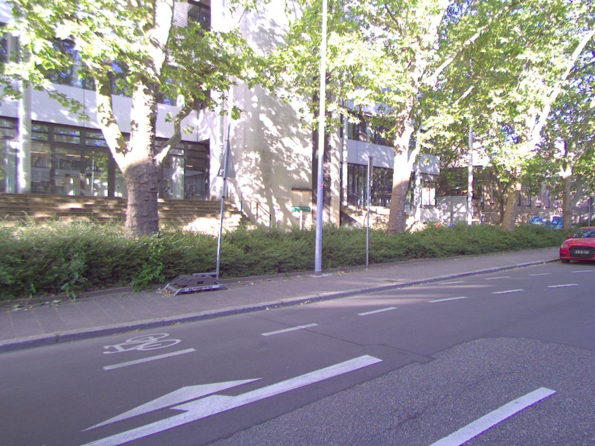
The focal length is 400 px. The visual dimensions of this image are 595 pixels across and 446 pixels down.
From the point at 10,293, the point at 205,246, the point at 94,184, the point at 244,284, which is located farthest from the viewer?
the point at 94,184

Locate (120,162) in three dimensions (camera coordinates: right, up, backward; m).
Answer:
(-3.76, 1.25, -8.67)

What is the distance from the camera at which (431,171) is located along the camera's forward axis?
36059 millimetres

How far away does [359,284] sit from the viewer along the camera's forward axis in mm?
9270

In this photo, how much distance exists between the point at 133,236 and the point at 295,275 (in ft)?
12.6

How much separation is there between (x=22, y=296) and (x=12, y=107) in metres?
14.0

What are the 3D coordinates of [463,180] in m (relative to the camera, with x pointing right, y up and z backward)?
(17.32, 4.26, -41.24)

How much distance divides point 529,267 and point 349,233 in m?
6.19

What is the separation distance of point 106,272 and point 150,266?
783 mm

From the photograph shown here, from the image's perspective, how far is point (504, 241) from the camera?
17892mm

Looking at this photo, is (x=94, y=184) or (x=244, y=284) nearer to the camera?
(x=244, y=284)

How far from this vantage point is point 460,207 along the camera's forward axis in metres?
44.9

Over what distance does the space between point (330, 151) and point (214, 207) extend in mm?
7449

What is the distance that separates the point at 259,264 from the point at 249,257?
299 millimetres

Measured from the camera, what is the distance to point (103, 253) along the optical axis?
760 centimetres

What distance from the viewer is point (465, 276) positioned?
441 inches

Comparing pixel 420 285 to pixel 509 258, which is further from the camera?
pixel 509 258

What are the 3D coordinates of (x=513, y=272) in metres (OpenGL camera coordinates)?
(6.64, -1.45, -12.19)

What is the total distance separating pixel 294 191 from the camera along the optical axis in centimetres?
2035

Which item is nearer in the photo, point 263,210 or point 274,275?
point 274,275

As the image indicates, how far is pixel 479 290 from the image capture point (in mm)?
8726

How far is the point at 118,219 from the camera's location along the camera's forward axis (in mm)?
9027

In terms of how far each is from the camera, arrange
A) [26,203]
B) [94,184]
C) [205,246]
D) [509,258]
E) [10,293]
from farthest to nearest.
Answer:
[94,184] → [509,258] → [26,203] → [205,246] → [10,293]
